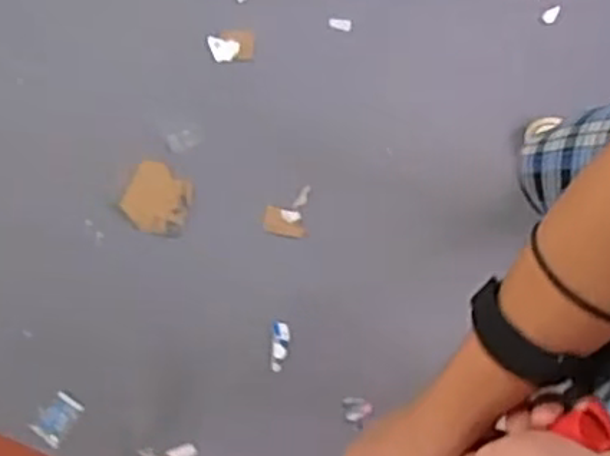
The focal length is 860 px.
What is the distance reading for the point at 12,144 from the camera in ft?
5.015

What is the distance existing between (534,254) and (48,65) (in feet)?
4.265

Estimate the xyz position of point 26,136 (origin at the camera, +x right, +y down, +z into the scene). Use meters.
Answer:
(-0.493, -0.161, 1.531)

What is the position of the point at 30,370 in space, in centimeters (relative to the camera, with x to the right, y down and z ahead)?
(-47.9, 25.0, 150.5)

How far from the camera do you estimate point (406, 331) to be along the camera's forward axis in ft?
4.937

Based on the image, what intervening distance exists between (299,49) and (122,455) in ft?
2.636

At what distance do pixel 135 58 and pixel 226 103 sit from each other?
190mm

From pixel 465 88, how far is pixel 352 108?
219mm

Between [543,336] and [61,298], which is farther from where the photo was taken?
[61,298]

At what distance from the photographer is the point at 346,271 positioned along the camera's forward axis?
1533mm

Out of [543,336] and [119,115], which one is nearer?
[543,336]

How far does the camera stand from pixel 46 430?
1.494 metres

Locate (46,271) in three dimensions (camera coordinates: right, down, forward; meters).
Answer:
(-0.456, 0.077, 1.523)

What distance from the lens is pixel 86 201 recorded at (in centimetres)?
154.2

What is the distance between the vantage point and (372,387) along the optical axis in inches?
58.16

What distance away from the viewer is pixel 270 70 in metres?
1.617

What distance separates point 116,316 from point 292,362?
320mm

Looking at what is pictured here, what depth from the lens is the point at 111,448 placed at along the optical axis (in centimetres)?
148.2

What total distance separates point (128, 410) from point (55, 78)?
0.607 m

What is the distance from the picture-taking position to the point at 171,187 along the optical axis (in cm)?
156.5
